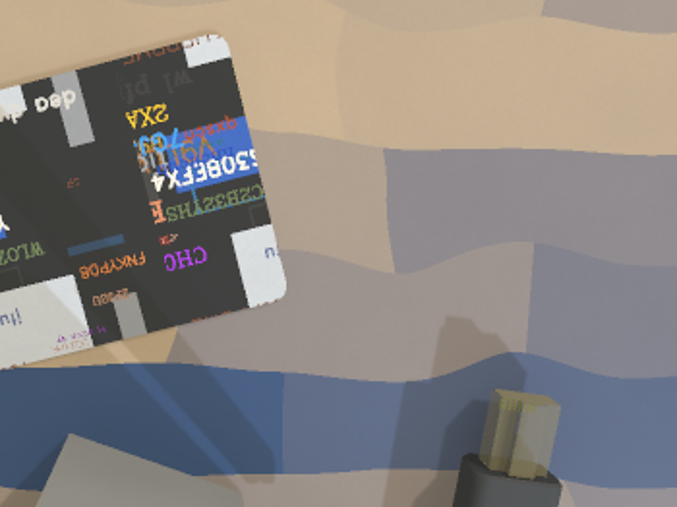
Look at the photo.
Give me the range from the camera to point [345, 124].
A: 177 mm B: 41 mm C: 109 mm D: 67 mm
=> A
is the camera less than 300 mm away from the card at [51, 215]
A: No B: Yes
=> B
Depth to point [467, 80], please.
A: 368 mm B: 87 mm C: 179 mm D: 42 mm
=> C
Does point [633, 35] lie beyond 410 mm of the camera?
A: No B: Yes
=> A
